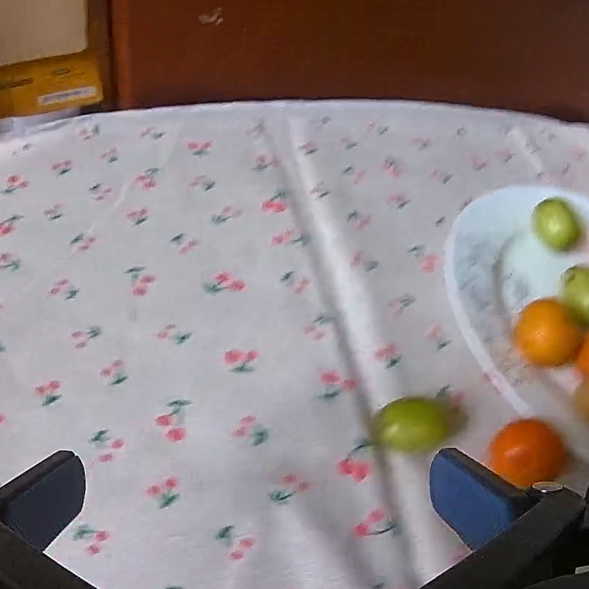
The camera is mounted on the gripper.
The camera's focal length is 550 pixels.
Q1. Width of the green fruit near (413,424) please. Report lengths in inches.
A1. about 0.9 in

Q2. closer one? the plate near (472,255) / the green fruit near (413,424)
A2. the green fruit

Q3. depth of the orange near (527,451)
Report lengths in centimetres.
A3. about 20.2 cm

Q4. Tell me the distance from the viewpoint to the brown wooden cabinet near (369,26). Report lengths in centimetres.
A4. about 33.0 cm

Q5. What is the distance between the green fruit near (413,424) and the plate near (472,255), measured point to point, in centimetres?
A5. about 11.9 cm

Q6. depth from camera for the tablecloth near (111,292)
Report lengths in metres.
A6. about 0.264 m

